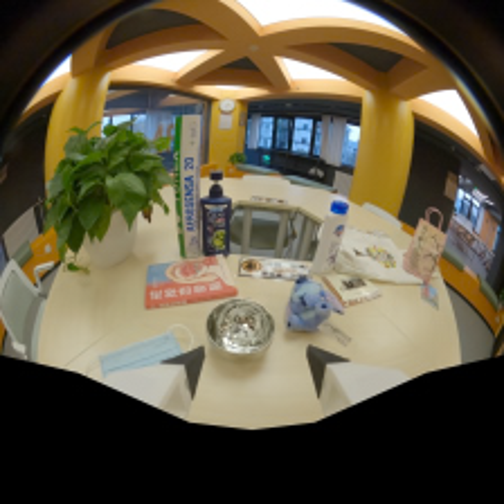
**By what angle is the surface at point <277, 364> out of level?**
0 degrees

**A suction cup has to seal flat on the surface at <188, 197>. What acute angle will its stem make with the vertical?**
89 degrees

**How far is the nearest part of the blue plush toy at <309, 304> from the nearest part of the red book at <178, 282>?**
4.5 inches

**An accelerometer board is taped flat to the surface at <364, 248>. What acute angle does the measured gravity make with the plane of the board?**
89 degrees

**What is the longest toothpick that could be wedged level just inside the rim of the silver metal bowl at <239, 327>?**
3.9 inches

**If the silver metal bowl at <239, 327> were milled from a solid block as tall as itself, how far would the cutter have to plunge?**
1.9 inches

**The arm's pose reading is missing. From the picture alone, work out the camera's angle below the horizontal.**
32 degrees

